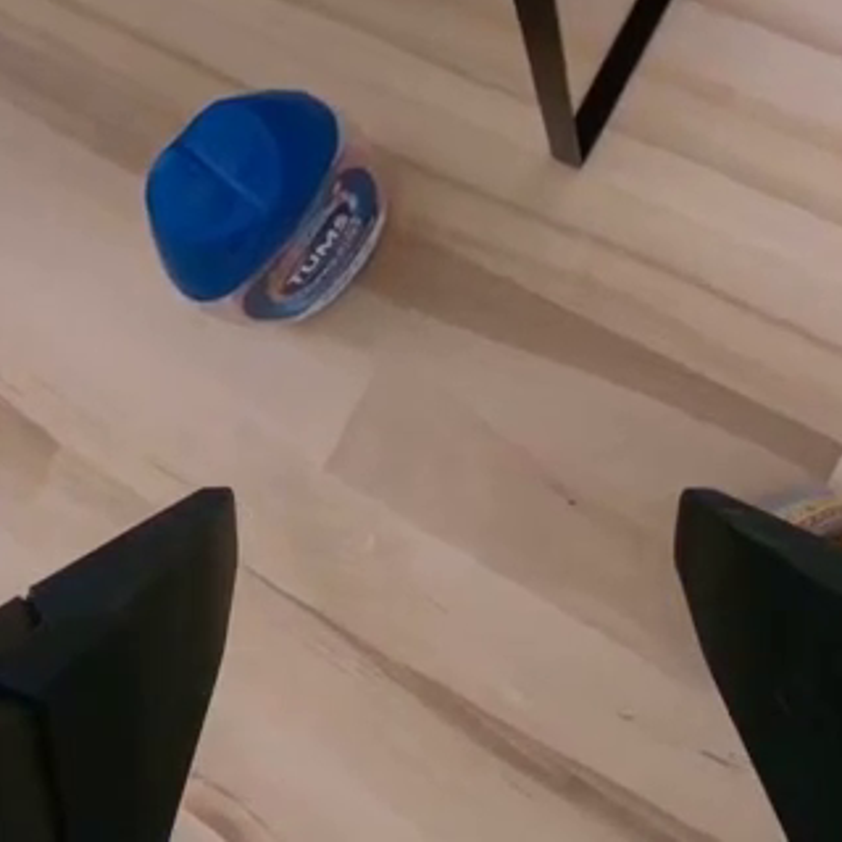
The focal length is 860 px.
Are my finger tips less than 230 mm off from the black shelf leg located at 538,22? Write 1 for yes and 0 for no. Answer: 1
gap between jaw tips and the blue bottle located at 256,209? Answer in a sentence. Answer: The Euclidean distance from the gripper fingertips to the blue bottle located at 256,209 is 154 mm.
